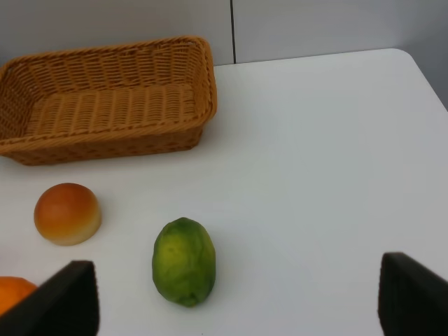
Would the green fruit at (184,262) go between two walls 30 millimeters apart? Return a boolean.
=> false
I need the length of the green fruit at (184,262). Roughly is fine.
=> Probably 8 centimeters.
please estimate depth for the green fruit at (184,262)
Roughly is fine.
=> Depth: 37 centimeters.
